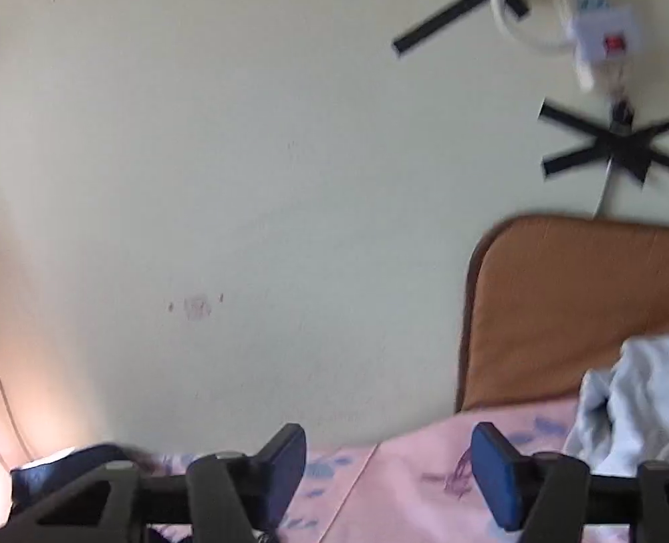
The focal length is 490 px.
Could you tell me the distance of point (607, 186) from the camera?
0.41 metres

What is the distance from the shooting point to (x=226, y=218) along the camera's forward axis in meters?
0.50

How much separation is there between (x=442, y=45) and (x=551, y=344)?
305 millimetres

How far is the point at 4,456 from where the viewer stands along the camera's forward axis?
597mm

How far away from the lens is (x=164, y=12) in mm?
460

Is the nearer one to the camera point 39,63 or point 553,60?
point 553,60

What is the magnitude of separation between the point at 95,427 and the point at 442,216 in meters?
0.52

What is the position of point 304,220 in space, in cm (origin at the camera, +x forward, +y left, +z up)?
(48.9, 3.0, 5.1)

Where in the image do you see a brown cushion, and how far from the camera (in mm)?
(631, 302), 413 mm

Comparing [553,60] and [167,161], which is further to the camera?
[167,161]

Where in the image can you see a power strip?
(591, 1)

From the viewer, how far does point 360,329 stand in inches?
19.98

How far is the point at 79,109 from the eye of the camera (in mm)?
505

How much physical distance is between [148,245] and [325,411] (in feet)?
0.90

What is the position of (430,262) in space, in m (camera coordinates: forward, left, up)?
(0.472, -0.093, 0.010)

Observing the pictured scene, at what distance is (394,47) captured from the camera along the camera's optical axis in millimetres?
425

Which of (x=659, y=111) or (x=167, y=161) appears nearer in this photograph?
(x=659, y=111)

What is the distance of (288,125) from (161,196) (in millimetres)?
162

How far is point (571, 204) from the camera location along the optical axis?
424 mm
